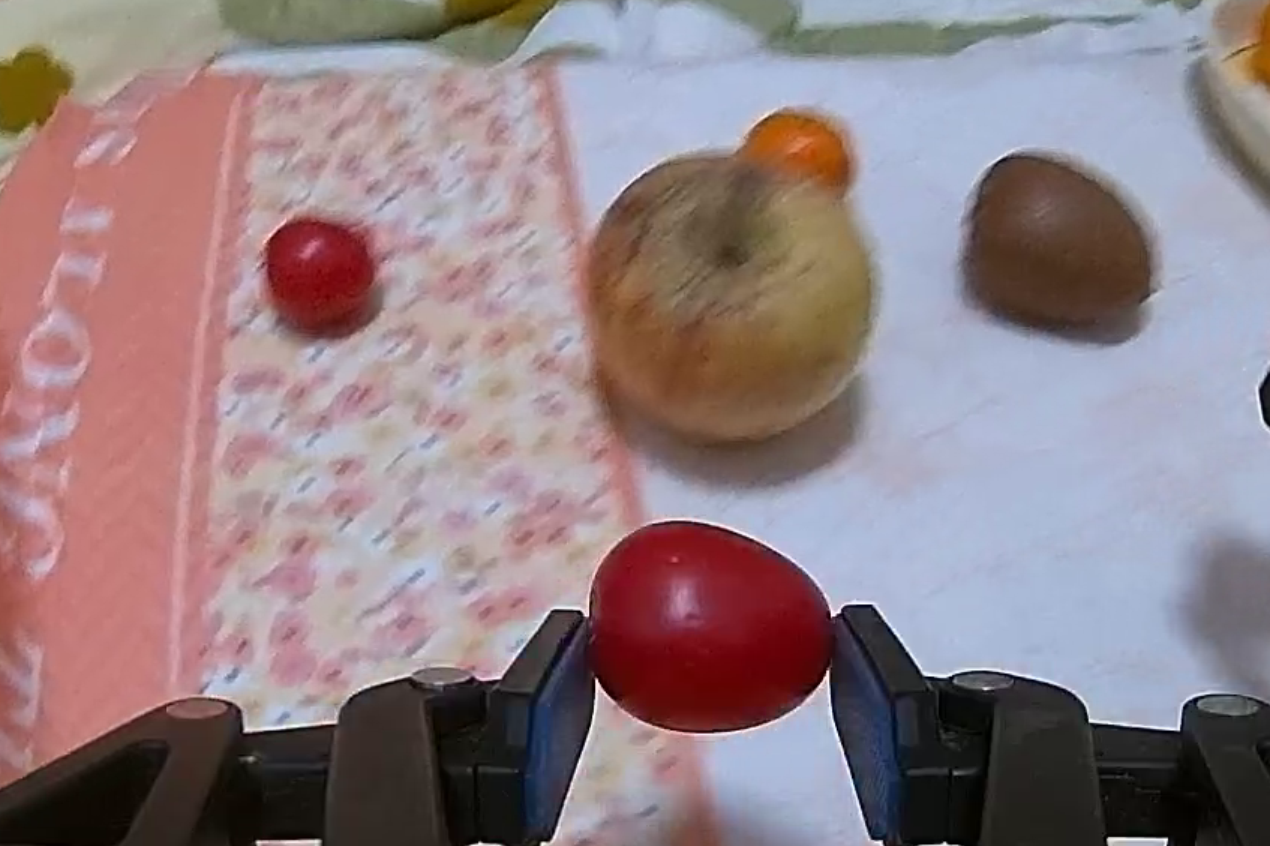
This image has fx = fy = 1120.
Which way would a fan aimed from the red cherry tomato at (714, 635) at the brown kiwi push the air, left or right as seen by the camera? Return JSON. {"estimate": "right"}
Suppose the camera were aimed squarely at the red cherry tomato at (714, 635). Which way, left or right, should it pan to center the brown kiwi? Return JSON. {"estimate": "right"}
Making a collage where they overlap and the real depth order is kept, which of the red cherry tomato at (714, 635) or the brown kiwi goes behind? Return JSON. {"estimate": "the brown kiwi"}
Held at the same distance in front of a wrist camera, which would block less of the view, the red cherry tomato at (714, 635) or the brown kiwi? Return JSON. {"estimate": "the red cherry tomato"}
Which is less likely to get stuck when fed through a small hole, the brown kiwi or the red cherry tomato at (714, 635)? Return JSON. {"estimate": "the red cherry tomato"}
With only the camera's flash lighting them and equally reflective surfaces, which should I tell someone will look dimmer, the red cherry tomato at (714, 635) or the brown kiwi? Return JSON. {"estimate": "the brown kiwi"}
